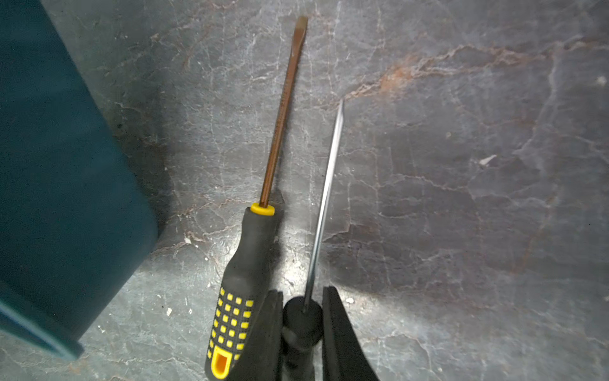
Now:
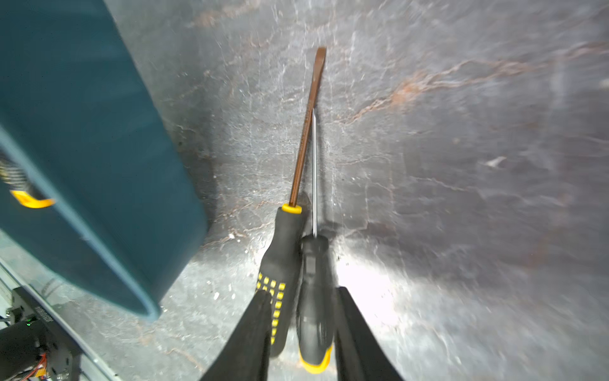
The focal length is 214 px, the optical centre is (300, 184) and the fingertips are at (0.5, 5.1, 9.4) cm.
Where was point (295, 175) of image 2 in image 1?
[267, 169]
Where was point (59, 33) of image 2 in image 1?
out of view
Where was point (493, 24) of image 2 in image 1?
[493, 6]
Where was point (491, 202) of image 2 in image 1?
[481, 204]
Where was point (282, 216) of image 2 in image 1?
[250, 219]
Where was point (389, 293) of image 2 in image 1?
[371, 302]
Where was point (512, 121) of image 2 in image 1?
[506, 116]
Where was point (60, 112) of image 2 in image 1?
out of view
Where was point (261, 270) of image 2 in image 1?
[224, 284]
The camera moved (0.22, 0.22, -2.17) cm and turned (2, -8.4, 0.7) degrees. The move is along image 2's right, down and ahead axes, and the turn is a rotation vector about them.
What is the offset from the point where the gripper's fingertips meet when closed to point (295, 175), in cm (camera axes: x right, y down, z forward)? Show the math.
In image 1: (267, 169)
Lens distortion: small
With the camera's turn undone = (267, 169) rotated by (-2, 8.4, -0.7) degrees = (299, 177)
Disparity in x = 299 − 295 = 4 px, too small to triangulate
Depth ≈ 14.2 cm
Right of the camera = (x − centre x) × depth ÷ focal length = (295 − 300) × 14.2 ÷ 214 = -0.3 cm
Down from the camera = (y − centre y) × depth ÷ focal length = (175 − 184) × 14.2 ÷ 214 = -0.6 cm
Offset = (right, down, depth) − fingertips = (-0.3, -0.6, 14.2) − (0.5, 5.1, 9.4) = (-0.8, -5.7, 4.8) cm
If I closed now, would that point be between the fingertips? no
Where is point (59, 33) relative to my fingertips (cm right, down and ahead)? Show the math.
In image 1: out of view, so can't triangulate
Depth ≈ 8.3 cm
Right of the camera ≈ -9.5 cm
Down from the camera ≈ -5.5 cm
Offset = (right, down, depth) − fingertips = (-9.5, -5.5, 8.3) − (0.5, 5.1, 9.4) = (-10.0, -10.6, -1.1) cm
If I closed now, would that point be between the fingertips? no
